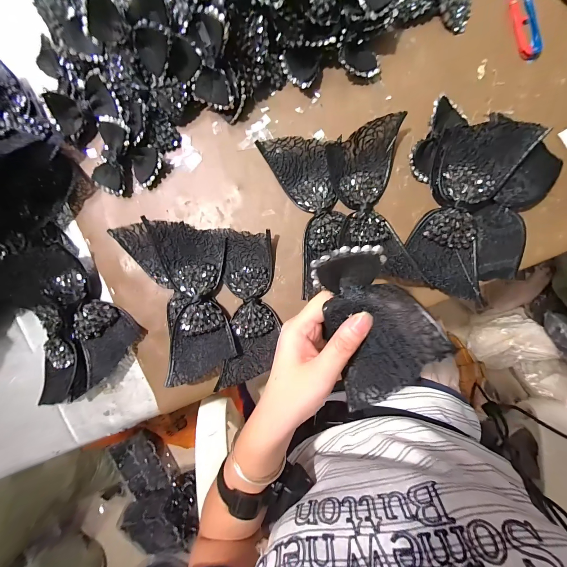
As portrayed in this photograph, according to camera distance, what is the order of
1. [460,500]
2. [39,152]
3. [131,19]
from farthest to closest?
[39,152], [131,19], [460,500]

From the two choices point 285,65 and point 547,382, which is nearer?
point 285,65

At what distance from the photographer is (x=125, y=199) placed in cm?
38.0

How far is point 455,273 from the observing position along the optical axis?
325 mm

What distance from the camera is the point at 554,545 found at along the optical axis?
183 mm

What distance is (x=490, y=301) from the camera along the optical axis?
92.5cm

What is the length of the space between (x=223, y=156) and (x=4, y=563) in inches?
55.69

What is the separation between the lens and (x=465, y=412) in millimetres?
393

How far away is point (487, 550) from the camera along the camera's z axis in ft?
0.60

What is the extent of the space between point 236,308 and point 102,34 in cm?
35.6

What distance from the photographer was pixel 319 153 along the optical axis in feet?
1.14

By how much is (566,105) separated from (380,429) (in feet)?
1.50

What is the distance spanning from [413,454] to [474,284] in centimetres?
20.4

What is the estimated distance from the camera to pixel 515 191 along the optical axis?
1.052 ft

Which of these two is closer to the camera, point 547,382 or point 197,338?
point 197,338

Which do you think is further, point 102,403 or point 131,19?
point 102,403

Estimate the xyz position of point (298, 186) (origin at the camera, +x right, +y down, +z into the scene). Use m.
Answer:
(0.019, -0.128, 0.353)

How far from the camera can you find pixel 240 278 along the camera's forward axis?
14.17 inches

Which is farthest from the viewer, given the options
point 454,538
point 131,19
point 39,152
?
point 39,152

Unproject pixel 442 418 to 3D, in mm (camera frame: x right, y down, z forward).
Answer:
(218, 185, 366)

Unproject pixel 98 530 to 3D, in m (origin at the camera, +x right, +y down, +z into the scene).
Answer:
(-0.786, 1.049, 1.136)

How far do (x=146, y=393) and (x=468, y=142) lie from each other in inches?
20.65

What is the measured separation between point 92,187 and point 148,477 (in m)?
1.18
